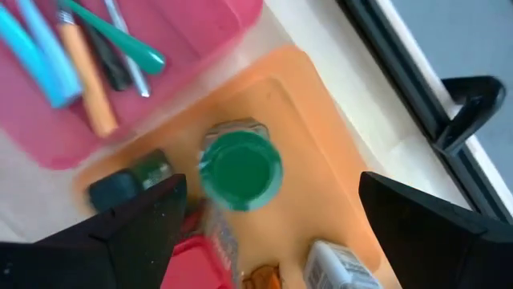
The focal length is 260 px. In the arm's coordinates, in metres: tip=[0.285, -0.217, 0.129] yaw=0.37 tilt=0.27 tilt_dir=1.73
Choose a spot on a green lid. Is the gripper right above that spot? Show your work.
Green lid: pixel (240, 170)
Spot straight below the gripper: (272, 172)
Error right in the image ≈ -0.017 m
Error up in the image ≈ 0.001 m
Image right, in the arm's axes = (cos(yaw), sin(yaw)) = (cos(0.37), sin(0.37)) = (0.932, 0.362)
Image up, in the arm's axes = (-sin(yaw), cos(yaw)) = (-0.362, 0.932)
Move = error right × image right + error up × image up = -0.017 × (0.932, 0.362) + 0.001 × (-0.362, 0.932) = (-0.016, -0.005) m
New position = tip + move = (0.285, -0.217) + (-0.016, -0.005) = (0.269, -0.222) m
Distance to move = √((-0.016)² + (-0.005)²) = 0.017 m
Lined up (within 0.02 m)? 0.017 < 0.02, so yes
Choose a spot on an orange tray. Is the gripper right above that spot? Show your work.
Orange tray: pixel (315, 104)
Spot straight below the gripper: (272, 172)
Error right in the image ≈ 0.055 m
Error up in the image ≈ 0.041 m
Image right, in the arm's axes = (cos(yaw), sin(yaw)) = (cos(0.37), sin(0.37)) = (0.932, 0.362)
Image up, in the arm's axes = (-sin(yaw), cos(yaw)) = (-0.362, 0.932)
Move = error right × image right + error up × image up = 0.055 × (0.932, 0.362) + 0.041 × (-0.362, 0.932) = (0.036, 0.058) m
New position = tip + move = (0.285, -0.217) + (0.036, 0.058) = (0.321, -0.159) m
Distance to move = √(0.036² + 0.058²) = 0.068 m
Lined up (within 0.02 m)? 0.068 ≥ 0.02, so no
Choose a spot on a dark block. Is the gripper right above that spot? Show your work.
Dark block: pixel (120, 189)
Spot straight below the gripper: (272, 172)
Error right in the image ≈ -0.090 m
Error up in the image ≈ -0.014 m
Image right, in the arm's axes = (cos(yaw), sin(yaw)) = (cos(0.37), sin(0.37)) = (0.932, 0.362)
Image up, in the arm's axes = (-sin(yaw), cos(yaw)) = (-0.362, 0.932)
Move = error right × image right + error up × image up = -0.090 × (0.932, 0.362) + (-0.014) × (-0.362, 0.932) = (-0.079, -0.046) m
New position = tip + move = (0.285, -0.217) + (-0.079, -0.046) = (0.206, -0.263) m
Distance to move = √((-0.079)² + (-0.046)²) = 0.091 m
Lined up (within 0.02 m)? 0.091 ≥ 0.02, so no
